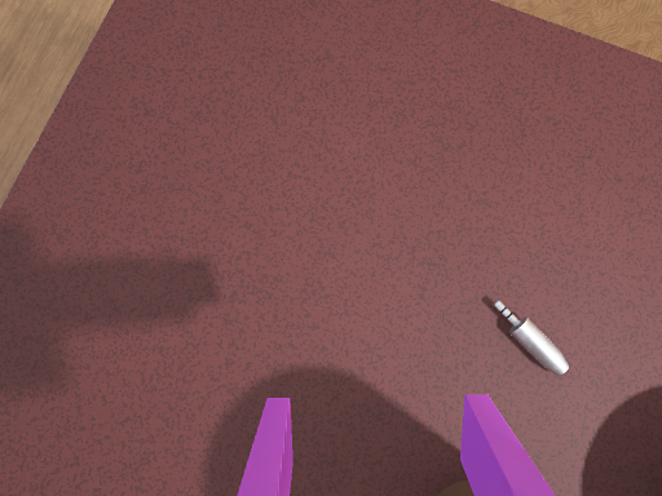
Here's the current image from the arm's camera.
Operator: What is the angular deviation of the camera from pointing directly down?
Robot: 10°
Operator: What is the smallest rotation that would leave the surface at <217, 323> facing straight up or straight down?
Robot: 0°
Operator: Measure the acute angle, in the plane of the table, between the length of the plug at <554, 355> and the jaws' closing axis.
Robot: 48°
